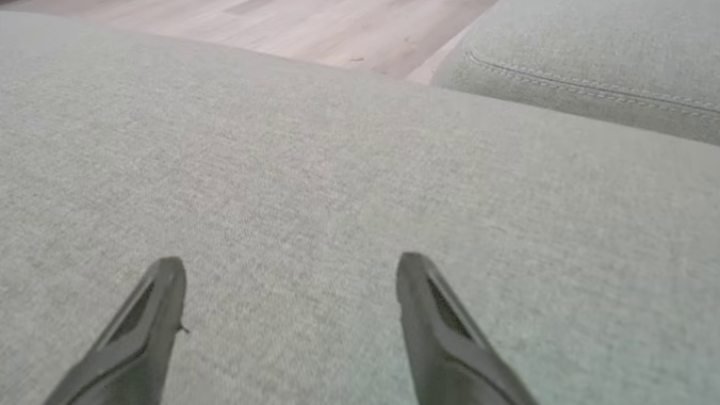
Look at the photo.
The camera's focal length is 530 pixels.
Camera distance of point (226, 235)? ~15.5 centimeters
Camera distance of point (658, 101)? ~38.6 centimeters
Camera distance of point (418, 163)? ~20.0 centimeters
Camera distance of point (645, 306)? ~14.2 centimeters
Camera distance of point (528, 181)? ~19.4 centimeters
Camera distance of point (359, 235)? ~15.9 centimeters
